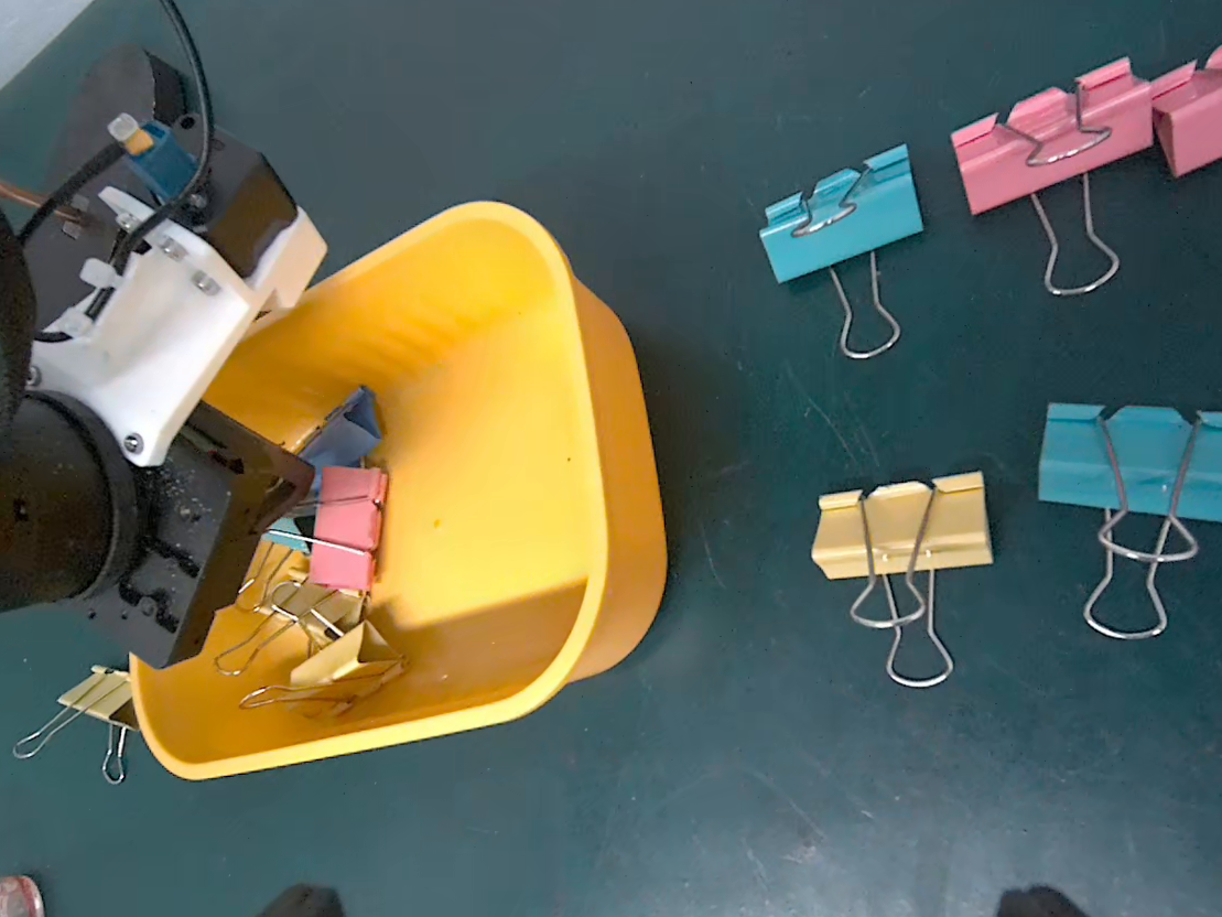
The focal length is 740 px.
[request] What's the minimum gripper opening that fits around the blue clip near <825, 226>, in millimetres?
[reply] 28 mm
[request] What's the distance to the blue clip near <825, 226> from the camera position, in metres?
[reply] 0.248 m
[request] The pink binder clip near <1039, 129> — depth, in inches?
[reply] 8.9 in
